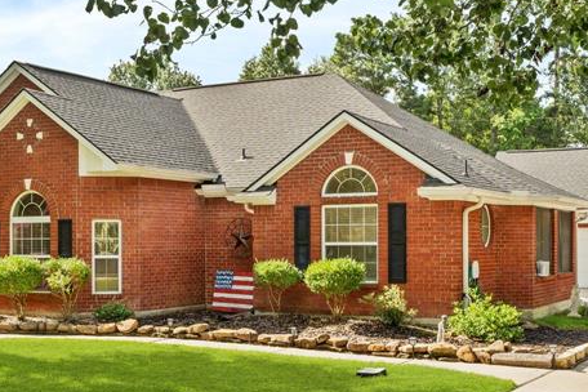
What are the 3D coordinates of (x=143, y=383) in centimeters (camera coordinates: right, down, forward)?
(-195, 241, 1107)

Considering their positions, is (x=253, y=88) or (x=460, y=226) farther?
(x=253, y=88)

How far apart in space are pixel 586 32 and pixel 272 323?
1016cm

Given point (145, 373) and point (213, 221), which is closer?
point (145, 373)

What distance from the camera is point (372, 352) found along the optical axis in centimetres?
1430

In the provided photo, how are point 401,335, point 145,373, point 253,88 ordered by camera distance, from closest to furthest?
point 145,373
point 401,335
point 253,88

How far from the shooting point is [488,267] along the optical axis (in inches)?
711

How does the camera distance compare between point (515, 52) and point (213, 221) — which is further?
point (213, 221)

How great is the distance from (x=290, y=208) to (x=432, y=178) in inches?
123

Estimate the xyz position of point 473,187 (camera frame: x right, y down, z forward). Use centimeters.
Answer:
(329, -17, 1615)

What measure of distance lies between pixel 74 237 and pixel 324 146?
18.6ft

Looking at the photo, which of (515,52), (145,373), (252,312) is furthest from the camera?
(252,312)

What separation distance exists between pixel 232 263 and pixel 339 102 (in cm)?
522

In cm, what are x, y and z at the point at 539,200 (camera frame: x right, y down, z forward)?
(521, 8, 1879)

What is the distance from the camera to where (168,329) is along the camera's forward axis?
16342 mm

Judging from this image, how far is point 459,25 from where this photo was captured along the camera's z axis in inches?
308

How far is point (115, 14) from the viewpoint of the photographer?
17.1ft

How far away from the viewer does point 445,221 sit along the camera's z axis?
16.6 meters

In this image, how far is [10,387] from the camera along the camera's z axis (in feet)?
35.4

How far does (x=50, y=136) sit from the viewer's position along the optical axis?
733 inches

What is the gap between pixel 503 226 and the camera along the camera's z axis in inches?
718

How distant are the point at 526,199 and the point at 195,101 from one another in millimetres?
10677

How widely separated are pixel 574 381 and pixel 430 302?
4881mm
